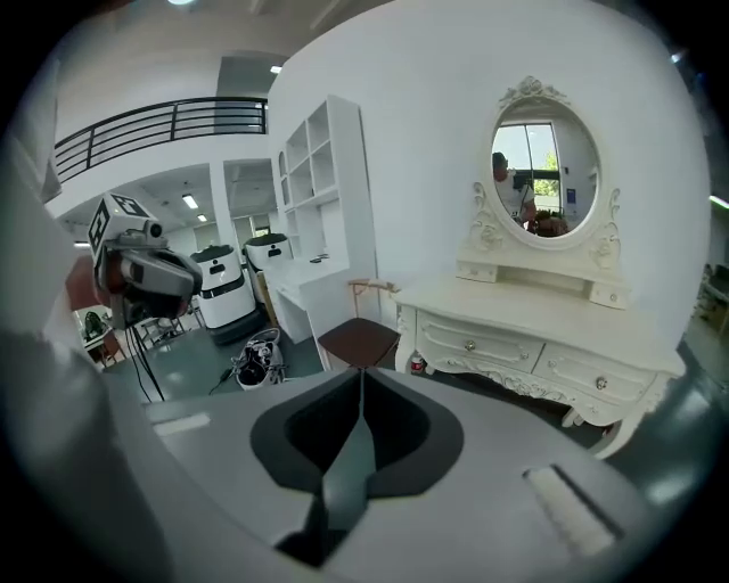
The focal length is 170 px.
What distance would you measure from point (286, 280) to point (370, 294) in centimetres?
63.5

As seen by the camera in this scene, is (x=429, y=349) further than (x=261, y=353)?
No

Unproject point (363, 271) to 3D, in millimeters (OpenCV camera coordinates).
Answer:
(-3, -122, 1266)

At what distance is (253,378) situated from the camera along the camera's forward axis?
1133 millimetres

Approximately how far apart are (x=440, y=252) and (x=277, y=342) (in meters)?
1.637

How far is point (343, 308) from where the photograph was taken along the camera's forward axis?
1190 mm

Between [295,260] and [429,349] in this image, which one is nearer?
[429,349]

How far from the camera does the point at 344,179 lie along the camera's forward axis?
1018 millimetres

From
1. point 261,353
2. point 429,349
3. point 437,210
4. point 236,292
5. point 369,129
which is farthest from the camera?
point 236,292

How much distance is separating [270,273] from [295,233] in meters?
0.525

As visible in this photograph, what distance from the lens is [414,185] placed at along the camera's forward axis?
92.6cm

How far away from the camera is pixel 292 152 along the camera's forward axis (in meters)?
1.356

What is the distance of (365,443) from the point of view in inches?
30.25

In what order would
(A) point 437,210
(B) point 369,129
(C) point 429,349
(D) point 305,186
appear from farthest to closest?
(D) point 305,186 → (B) point 369,129 → (A) point 437,210 → (C) point 429,349

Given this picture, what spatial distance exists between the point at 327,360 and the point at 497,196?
1.368m

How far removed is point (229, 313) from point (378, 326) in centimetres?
180.3

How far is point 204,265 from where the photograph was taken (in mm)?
1456

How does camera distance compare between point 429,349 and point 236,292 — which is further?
point 236,292

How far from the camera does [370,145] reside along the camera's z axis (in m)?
1.029

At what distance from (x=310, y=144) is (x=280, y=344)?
1896 mm

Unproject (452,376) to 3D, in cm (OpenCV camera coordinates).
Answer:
(61.8, 61.9, 105.4)

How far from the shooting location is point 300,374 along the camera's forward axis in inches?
51.06

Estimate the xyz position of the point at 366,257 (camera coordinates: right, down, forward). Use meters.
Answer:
(0.013, -0.223, 1.260)
